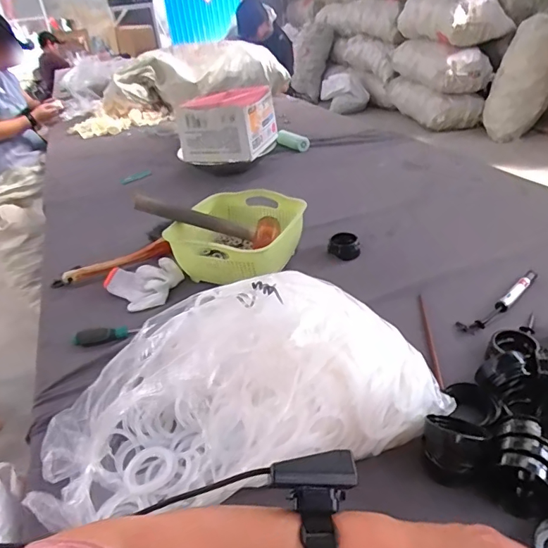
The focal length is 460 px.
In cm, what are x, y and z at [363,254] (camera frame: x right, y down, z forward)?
(18.2, -4.0, 93.4)

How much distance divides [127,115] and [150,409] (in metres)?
2.25

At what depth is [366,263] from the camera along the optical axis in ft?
2.95

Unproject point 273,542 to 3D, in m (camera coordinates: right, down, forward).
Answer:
(0.000, 0.191, 0.325)

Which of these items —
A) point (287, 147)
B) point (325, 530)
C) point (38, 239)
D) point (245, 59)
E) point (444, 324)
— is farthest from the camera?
point (245, 59)

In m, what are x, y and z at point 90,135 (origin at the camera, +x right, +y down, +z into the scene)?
(-0.957, -0.722, 2.382)

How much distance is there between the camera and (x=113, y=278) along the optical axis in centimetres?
90.7

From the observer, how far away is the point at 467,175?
122.5 cm

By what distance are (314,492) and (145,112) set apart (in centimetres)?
249.4

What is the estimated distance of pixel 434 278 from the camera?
0.82 meters

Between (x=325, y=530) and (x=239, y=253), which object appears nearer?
(x=325, y=530)

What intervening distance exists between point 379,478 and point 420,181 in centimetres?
91.8

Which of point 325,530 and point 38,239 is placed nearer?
point 325,530

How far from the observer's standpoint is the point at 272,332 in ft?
1.49

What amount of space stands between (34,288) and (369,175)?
5.396ft

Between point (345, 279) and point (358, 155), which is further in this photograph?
point (358, 155)

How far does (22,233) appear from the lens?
2067 millimetres

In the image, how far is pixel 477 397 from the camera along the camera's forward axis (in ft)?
1.85

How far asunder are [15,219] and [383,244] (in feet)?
5.93

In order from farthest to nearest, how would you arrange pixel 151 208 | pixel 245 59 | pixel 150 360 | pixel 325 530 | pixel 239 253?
pixel 245 59 → pixel 151 208 → pixel 239 253 → pixel 150 360 → pixel 325 530

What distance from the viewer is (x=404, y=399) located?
0.48m

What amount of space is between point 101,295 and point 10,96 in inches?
79.52

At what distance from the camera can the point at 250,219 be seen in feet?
3.39
